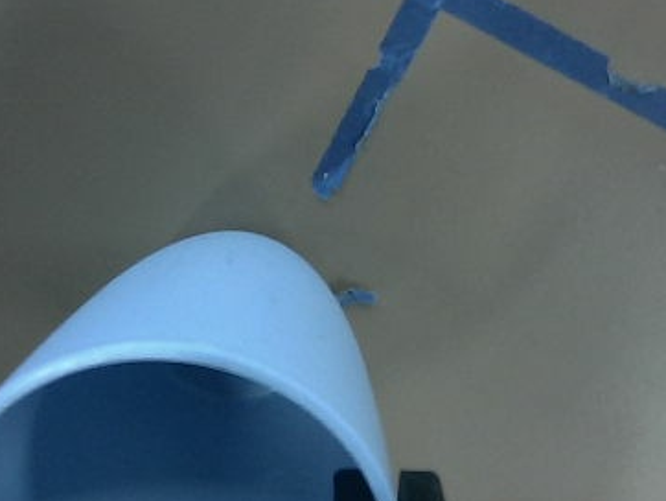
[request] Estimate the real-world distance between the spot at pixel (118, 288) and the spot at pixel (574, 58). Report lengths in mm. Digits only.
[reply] 135
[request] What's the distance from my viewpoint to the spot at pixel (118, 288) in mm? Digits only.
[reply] 185
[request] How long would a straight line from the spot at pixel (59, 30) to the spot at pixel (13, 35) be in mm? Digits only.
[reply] 12
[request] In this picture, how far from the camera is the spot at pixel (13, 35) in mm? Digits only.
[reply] 212
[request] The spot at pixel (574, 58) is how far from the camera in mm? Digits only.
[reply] 230
